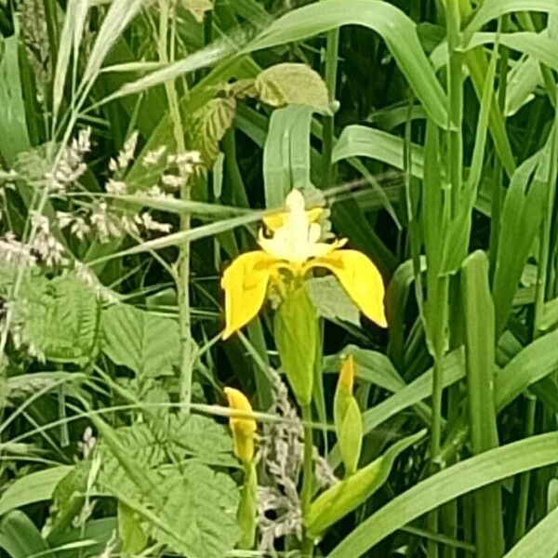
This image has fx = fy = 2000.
Question: Give me the longest visible dimension of the flower bud at 348,418. In m, please.
Answer: About 0.062 meters.

Question: Grasp planning: width of the green bud sheath at 353,489, in m?
Answer: About 0.015 meters.

Question: The plant stalk at 306,474 width, in m?
Answer: About 0.005 meters.

Question: Please tell me how long the green bud sheath at 353,489 is. In m, please.
Answer: About 0.082 meters.

Question: how far the plant stalk at 306,474 from the yellow iris flower at 298,260
In m, please.
Answer: About 0.112 meters.

Question: how long the feathery grass plume at 280,471 in real life
In m, please.
Answer: About 0.094 meters.

Question: How much jaw opening does the flower bud at 348,418 require, in m?
Answer: About 0.014 meters.

